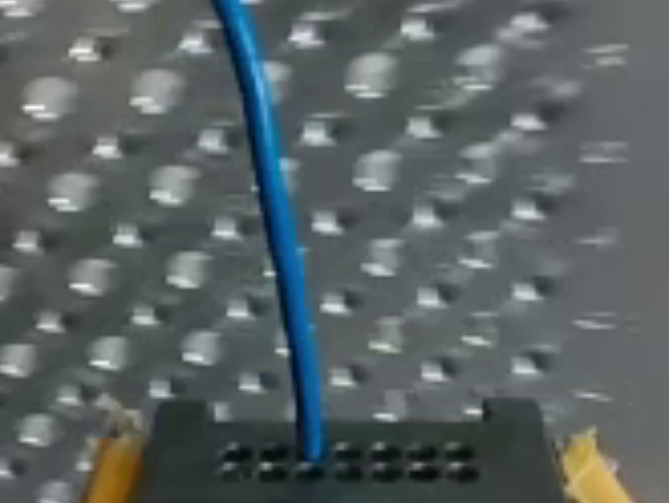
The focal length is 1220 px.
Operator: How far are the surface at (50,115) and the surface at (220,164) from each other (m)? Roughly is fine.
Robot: They're about 0.03 m apart.
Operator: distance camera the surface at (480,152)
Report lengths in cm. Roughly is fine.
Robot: The camera is 24 cm from the surface at (480,152).
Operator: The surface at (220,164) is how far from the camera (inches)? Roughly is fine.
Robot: Estimated at 9 in.
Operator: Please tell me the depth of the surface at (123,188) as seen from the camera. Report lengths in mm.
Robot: It's 237 mm away.
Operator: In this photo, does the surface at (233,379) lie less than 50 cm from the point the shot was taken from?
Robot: yes
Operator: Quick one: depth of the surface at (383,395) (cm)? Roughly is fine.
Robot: Depth: 27 cm.
